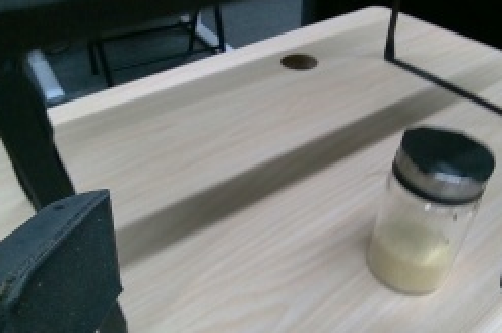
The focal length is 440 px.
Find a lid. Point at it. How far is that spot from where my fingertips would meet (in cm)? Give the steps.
Where the fingertips would meet: at (310, 218), depth ≈ 11.4 cm
Lid: at (444, 163), depth ≈ 25.1 cm
Ahead = object depth - fingertip depth = 25.1 - 11.4 = 13.7 cm
Right of the fingertips ≈ 8.8 cm
Down from the fingertips ≈ -2.2 cm
Total distance = √(ahead² + right² + down²) = √(13.7² + 8.8² + (-2.2)²) = 16.4 cm
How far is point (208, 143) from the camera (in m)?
0.448
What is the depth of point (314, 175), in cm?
41.1
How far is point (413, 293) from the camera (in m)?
0.311
